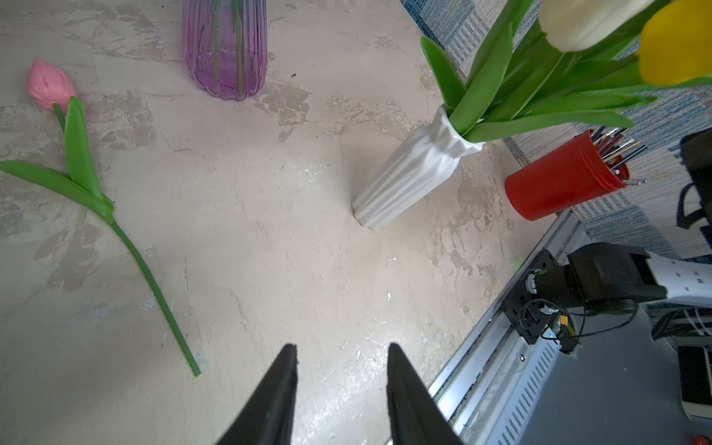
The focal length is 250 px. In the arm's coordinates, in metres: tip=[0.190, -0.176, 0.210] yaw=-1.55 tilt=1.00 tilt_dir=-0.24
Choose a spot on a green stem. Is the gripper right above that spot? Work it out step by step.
Green stem: pixel (55, 105)
Spot straight below the gripper: (273, 356)
Gap right in the image ≈ -0.247 m
Gap up in the image ≈ 0.212 m
Image right, in the arm's axes = (cos(yaw), sin(yaw)) = (cos(-1.55), sin(-1.55)) = (0.021, -1.000)
Image up, in the arm's axes = (-sin(yaw), cos(yaw)) = (1.000, 0.021)
Move = gap right × image right + gap up × image up = -0.247 × (0.021, -1.000) + 0.212 × (1.000, 0.021) = (0.207, 0.251) m
Goal = tip + move = (0.190, -0.176) + (0.207, 0.251) = (0.397, 0.075) m
Distance to move = √(0.207² + 0.251²) = 0.325 m
Lined up (within 0.02 m)? 0.325 ≥ 0.02, so no
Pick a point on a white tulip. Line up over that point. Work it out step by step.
White tulip: pixel (577, 23)
Spot straight below the gripper: (273, 356)
Gap right in the image ≈ 0.088 m
Gap up in the image ≈ 0.130 m
Image right, in the arm's axes = (cos(yaw), sin(yaw)) = (cos(-1.55), sin(-1.55)) = (0.021, -1.000)
Image up, in the arm's axes = (-sin(yaw), cos(yaw)) = (1.000, 0.021)
Move = gap right × image right + gap up × image up = 0.088 × (0.021, -1.000) + 0.130 × (1.000, 0.021) = (0.132, -0.085) m
Goal = tip + move = (0.190, -0.176) + (0.132, -0.085) = (0.322, -0.261) m
Distance to move = √(0.132² + (-0.085)²) = 0.157 m
Lined up before moving (within 0.02 m)? 0.157 ≥ 0.02, so no
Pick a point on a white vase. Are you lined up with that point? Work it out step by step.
White vase: pixel (424, 161)
Spot straight below the gripper: (273, 356)
Gap right in the image ≈ 0.102 m
Gap up in the image ≈ 0.156 m
Image right, in the arm's axes = (cos(yaw), sin(yaw)) = (cos(-1.55), sin(-1.55)) = (0.021, -1.000)
Image up, in the arm's axes = (-sin(yaw), cos(yaw)) = (1.000, 0.021)
Move = gap right × image right + gap up × image up = 0.102 × (0.021, -1.000) + 0.156 × (1.000, 0.021) = (0.158, -0.099) m
Goal = tip + move = (0.190, -0.176) + (0.158, -0.099) = (0.348, -0.275) m
Distance to move = √(0.158² + (-0.099)²) = 0.186 m
Lined up (within 0.02 m)? 0.186 ≥ 0.02, so no
